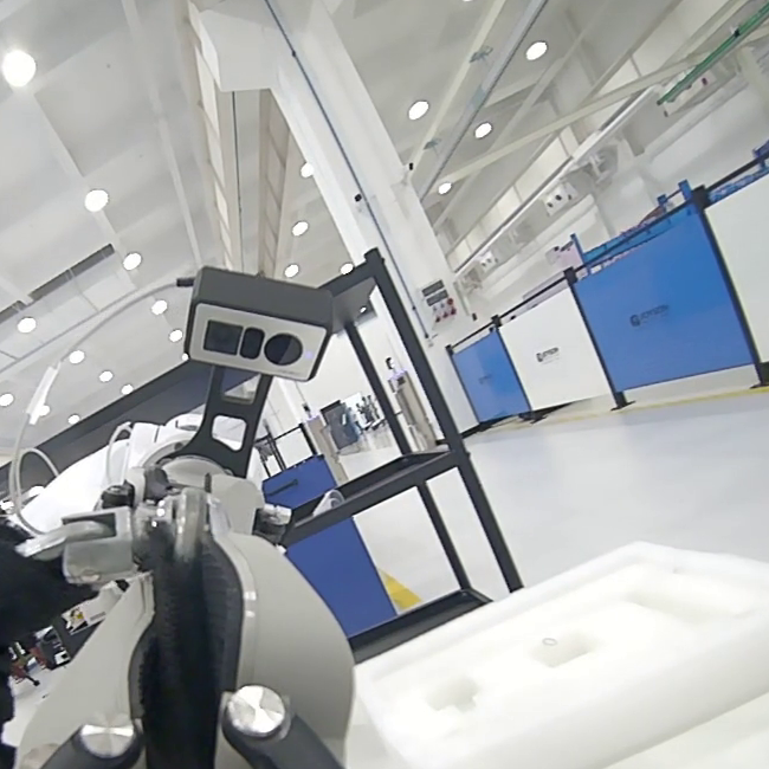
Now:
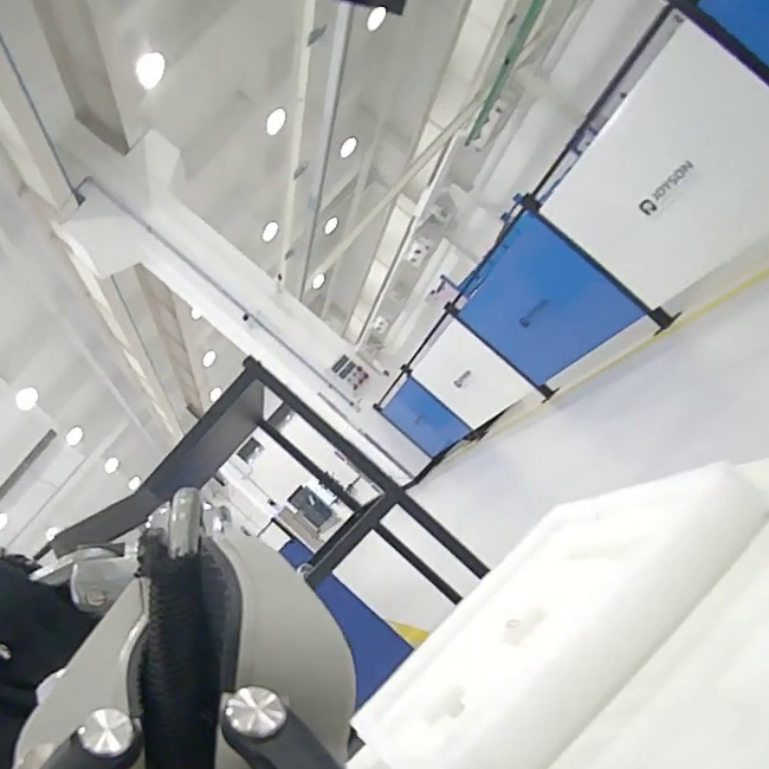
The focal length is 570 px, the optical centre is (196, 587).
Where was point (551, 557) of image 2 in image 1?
[614, 591]
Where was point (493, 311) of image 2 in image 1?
[609, 296]
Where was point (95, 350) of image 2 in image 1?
[185, 173]
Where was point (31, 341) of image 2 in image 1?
[121, 136]
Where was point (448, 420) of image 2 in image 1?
[513, 391]
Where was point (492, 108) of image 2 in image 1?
[700, 76]
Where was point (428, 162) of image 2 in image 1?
[611, 105]
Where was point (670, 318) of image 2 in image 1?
out of view
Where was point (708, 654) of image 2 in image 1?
[744, 754]
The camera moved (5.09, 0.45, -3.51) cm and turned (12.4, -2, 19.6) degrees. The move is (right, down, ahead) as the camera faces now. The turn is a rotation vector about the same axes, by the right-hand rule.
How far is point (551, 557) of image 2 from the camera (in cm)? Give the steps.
In image 1: (614, 591)
Lens distortion: too large to triangulate
Depth ≈ 47.2 cm
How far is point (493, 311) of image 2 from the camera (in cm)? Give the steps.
In image 1: (609, 296)
Lens distortion: too large to triangulate
Depth ≈ 349.8 cm
